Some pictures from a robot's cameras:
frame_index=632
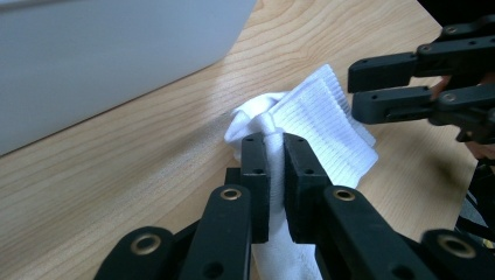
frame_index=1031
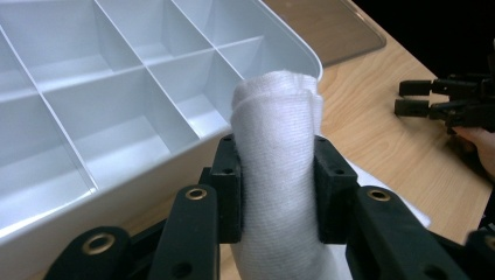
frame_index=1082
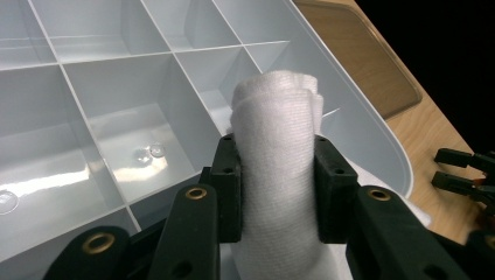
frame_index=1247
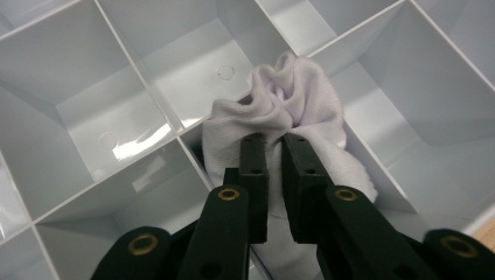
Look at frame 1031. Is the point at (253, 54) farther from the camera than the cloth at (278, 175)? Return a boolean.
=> True
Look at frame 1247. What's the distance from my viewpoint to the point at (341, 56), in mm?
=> 236 mm
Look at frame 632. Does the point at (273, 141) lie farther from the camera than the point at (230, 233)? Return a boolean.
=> True
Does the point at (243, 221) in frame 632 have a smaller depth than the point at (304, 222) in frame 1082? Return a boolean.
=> True
